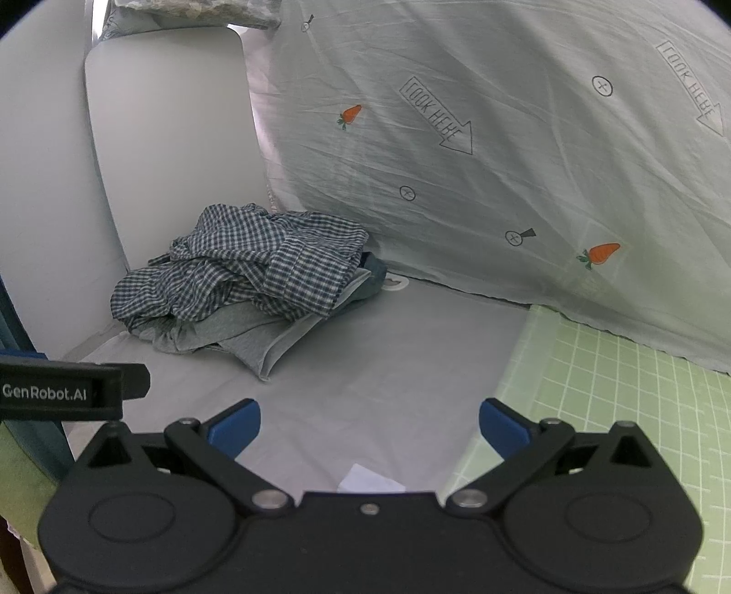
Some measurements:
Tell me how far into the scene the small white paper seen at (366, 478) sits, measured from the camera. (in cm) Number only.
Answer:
26.7
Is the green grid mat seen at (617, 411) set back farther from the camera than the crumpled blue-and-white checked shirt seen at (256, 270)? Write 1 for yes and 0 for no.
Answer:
0
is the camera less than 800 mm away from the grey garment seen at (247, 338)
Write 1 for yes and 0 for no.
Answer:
1
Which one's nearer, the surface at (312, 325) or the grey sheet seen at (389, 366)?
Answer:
grey sheet seen at (389, 366)
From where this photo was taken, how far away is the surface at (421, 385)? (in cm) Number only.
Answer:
35.0
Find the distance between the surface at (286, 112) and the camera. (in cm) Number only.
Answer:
59.0
